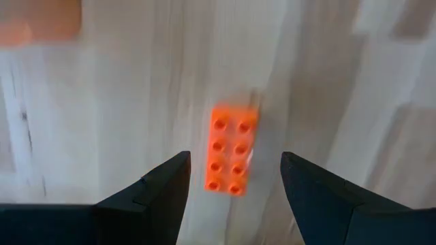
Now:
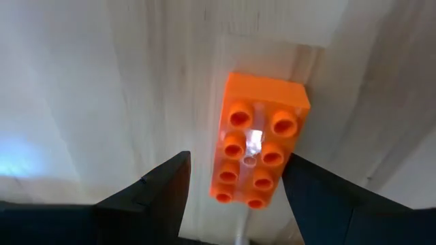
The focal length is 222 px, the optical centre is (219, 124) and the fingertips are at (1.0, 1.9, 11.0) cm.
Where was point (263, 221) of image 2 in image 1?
[244, 213]
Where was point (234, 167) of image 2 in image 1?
[219, 159]
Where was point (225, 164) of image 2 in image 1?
[213, 157]
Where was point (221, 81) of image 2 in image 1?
[210, 107]
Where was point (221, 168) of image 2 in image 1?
[211, 160]
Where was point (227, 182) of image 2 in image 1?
[215, 171]
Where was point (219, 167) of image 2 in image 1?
[210, 160]
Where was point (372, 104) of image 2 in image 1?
[295, 124]
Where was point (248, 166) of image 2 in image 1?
[227, 158]
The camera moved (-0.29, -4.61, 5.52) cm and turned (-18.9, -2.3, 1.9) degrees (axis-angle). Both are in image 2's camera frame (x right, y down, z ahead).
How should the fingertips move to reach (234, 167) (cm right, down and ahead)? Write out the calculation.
In image 1: (219, 159)
Lens distortion: small
Corrected for the turn = (219, 159) rotated by (18.9, 2.3, -1.9) degrees = (228, 85)
Parallax in y = 85 - 167 = -82 px
Pixels from centre = 85 - 124 = -39 px
Depth = (focal length * move down - pixels from centre * move ahead) / parallax = (222 * (-4.61) - (-39) * 5.52) / (-82) = (-1023.42 - (-215.28)) / (-82) = -808.14 / (-82) = 9.9 cm
Right of the camera = (x - centre x) * depth / focal length = (234 - 219) * 9.9 / 222 = 0.7 cm
Down from the camera = (y - centre y) * depth / focal length = (167 - 124) * 9.9 / 222 = 1.9 cm
Offset = (right, down, depth) - fingertips = (0.7, 1.9, 9.9) - (1.0, 1.9, 11.0) = (-0.3, 0.0, -1.1) cm
If I closed now, would that point be between the fingertips? yes
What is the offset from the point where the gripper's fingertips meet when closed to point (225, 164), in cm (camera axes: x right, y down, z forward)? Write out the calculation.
In image 1: (213, 157)
Lens distortion: small
Corrected for the turn = (213, 157) rotated by (18.9, 2.3, -1.9) degrees = (222, 83)
Parallax in y = 83 - 164 = -81 px
Pixels from centre = 83 - 124 = -41 px
Depth = (focal length * move down - pixels from centre * move ahead) / parallax = (222 * (-4.61) - (-41) * 5.52) / (-81) = (-1023.42 - (-226.32)) / (-81) = -797.1 / (-81) = 9.8 cm
Right of the camera = (x - centre x) * depth / focal length = (225 - 219) * 9.8 / 222 = 0.3 cm
Down from the camera = (y - centre y) * depth / focal length = (164 - 124) * 9.8 / 222 = 1.8 cm
Offset = (right, down, depth) - fingertips = (0.3, 1.8, 9.8) - (1.0, 1.9, 11.0) = (-0.7, -0.1, -1.2) cm
If I closed now, would that point be between the fingertips? yes
